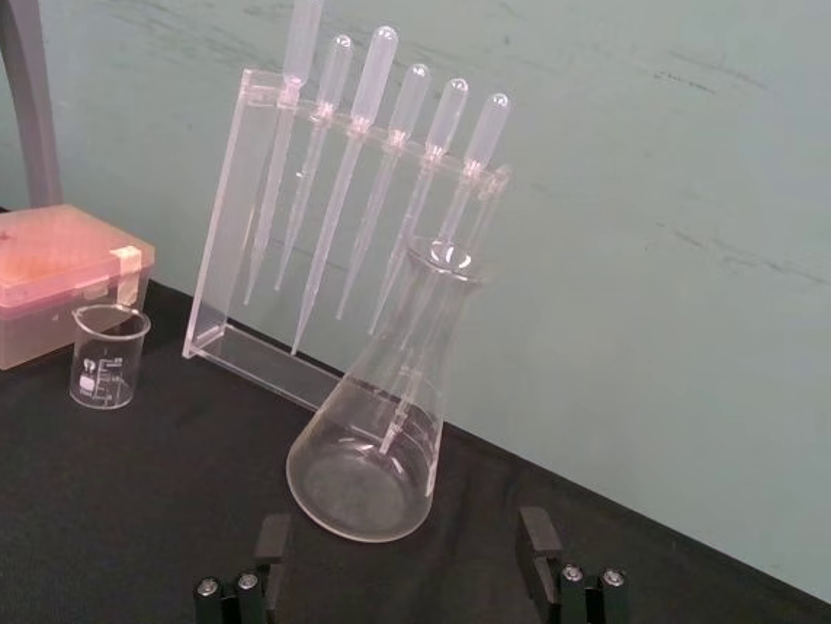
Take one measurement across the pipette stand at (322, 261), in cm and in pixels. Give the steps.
Real size ~ 18.4 cm
Endpoints: (273, 390), (375, 126)
Size in pixels = sqrt((375 - 273)**2 + (390 - 126)**2) = 283 px
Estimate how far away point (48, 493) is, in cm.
26.4
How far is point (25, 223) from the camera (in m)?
0.369
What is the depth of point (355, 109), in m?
0.328
